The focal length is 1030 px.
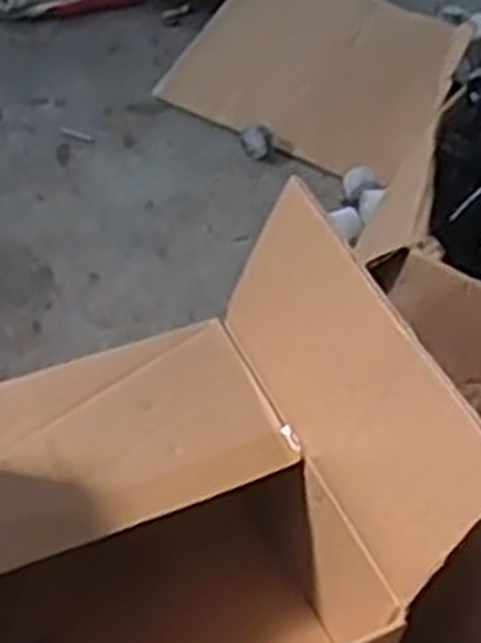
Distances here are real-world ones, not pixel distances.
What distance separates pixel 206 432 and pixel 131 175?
0.447 m

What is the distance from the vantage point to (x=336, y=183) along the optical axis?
111.7cm

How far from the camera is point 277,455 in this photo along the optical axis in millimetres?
723

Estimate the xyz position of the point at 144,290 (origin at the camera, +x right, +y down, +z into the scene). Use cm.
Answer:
(-9.2, -2.9, 99.0)

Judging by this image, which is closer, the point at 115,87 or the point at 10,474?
the point at 10,474

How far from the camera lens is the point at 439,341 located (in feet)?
2.974

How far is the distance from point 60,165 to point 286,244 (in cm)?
46.7

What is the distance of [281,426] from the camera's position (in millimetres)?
730

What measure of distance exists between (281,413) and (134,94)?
57.7 cm

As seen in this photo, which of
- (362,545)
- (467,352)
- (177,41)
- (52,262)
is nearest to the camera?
(362,545)

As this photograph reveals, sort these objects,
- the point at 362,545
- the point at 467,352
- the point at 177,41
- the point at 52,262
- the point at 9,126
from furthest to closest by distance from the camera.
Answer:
the point at 177,41 → the point at 9,126 → the point at 52,262 → the point at 467,352 → the point at 362,545

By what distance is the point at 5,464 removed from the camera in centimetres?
69.1

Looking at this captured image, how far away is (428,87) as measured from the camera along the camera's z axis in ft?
3.853

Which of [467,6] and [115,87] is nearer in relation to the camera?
[115,87]

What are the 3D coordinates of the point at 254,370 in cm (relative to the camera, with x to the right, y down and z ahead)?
(1.0, 3.6, 75.4)

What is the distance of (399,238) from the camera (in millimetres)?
916

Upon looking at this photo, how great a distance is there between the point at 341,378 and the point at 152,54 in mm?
689

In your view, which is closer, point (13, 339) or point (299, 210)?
point (299, 210)

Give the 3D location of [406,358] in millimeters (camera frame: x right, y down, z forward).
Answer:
(98, 22, 620)

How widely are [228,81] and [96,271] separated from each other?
0.319 meters

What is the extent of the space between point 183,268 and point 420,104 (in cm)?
34.9

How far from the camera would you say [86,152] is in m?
1.114

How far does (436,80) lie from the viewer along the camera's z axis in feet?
3.861
